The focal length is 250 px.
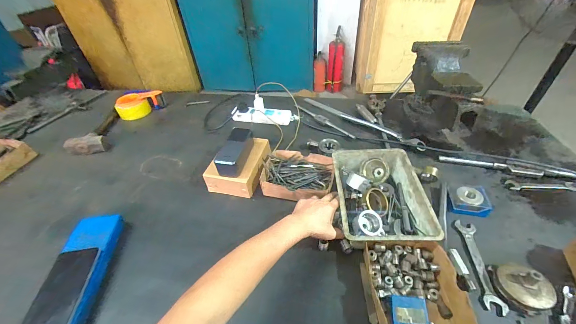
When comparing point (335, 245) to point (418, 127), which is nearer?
point (335, 245)

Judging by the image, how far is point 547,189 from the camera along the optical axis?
57.3cm

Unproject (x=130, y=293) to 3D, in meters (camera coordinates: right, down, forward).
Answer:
(-0.286, 0.238, 0.454)

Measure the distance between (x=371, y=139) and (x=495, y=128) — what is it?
1.316ft

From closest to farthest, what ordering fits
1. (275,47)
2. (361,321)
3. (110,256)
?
1. (361,321)
2. (110,256)
3. (275,47)

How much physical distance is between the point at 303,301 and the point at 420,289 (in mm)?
201

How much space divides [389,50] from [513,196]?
5.063 ft

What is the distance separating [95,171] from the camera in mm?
700

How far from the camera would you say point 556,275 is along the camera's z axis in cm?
45.0

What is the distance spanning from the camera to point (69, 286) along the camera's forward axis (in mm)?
457

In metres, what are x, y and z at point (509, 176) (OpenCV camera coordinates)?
(0.544, 0.036, 0.613)

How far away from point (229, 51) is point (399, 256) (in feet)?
7.131

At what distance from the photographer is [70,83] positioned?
3.795 feet

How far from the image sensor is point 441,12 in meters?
1.635

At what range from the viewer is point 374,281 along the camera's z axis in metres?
0.430

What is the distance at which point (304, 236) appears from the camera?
0.426 meters

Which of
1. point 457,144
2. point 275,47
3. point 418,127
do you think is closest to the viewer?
point 457,144

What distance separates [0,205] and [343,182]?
0.927 metres

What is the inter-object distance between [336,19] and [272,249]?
2.170m

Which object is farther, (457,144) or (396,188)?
(457,144)

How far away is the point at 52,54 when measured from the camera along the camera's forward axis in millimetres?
1168

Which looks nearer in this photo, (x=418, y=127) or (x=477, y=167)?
(x=477, y=167)

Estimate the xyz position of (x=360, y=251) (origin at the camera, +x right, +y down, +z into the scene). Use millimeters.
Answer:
(143, 178, 494)
